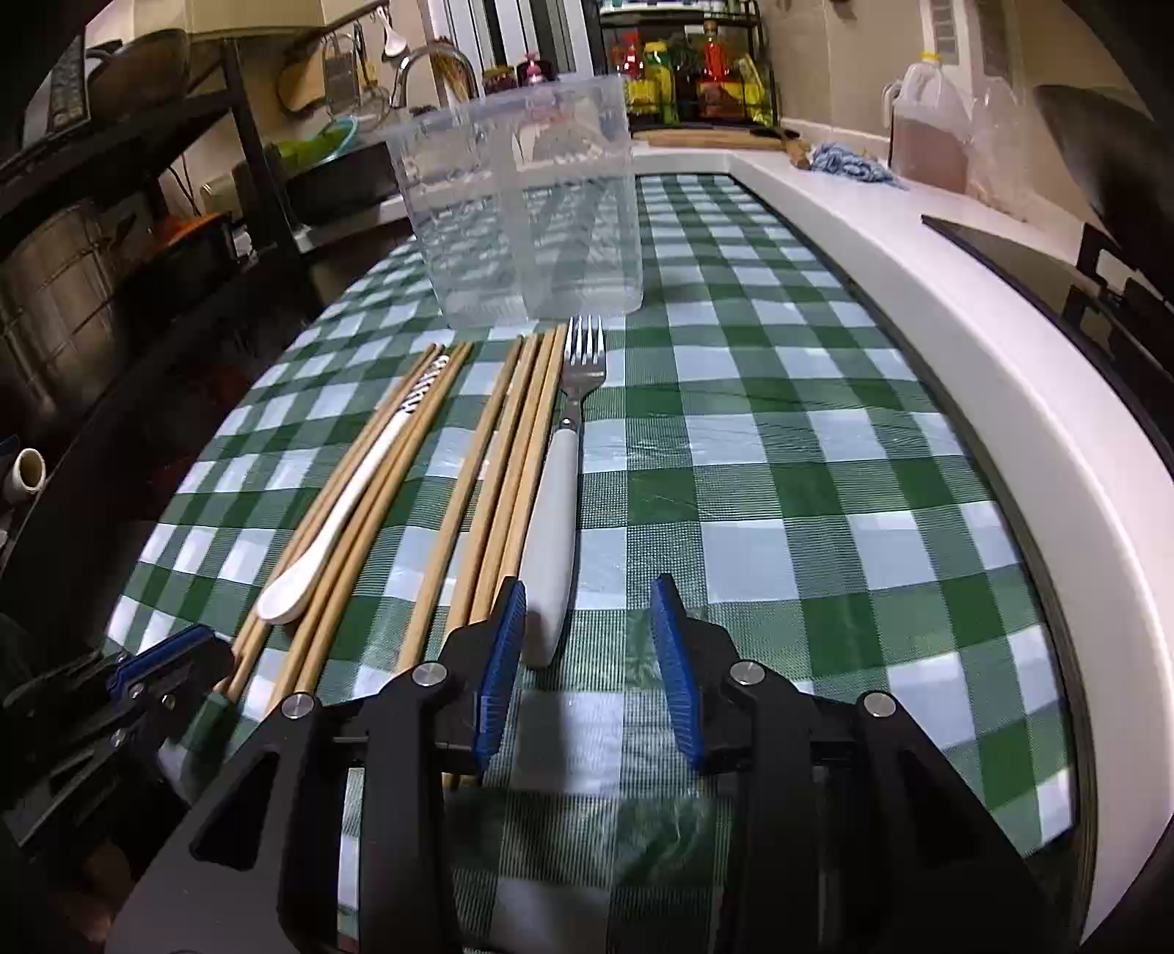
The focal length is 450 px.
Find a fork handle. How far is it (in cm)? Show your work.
Location: (548, 558)
Endpoints: (525, 544), (574, 551)
Size in pixels = √((574 − 525)² + (551 − 544)²) = 49 px
Real size ≈ 1.8 cm
Distance = focal length × real size / size in pixels = 450 × 1.8 / 49 = 16.5 cm
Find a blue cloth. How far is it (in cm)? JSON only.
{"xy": [833, 157], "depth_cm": 38.4}
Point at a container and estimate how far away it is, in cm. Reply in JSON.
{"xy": [519, 183], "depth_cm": 22.5}
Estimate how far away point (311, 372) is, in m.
0.303
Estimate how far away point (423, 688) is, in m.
0.072
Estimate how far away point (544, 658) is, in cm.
13.0
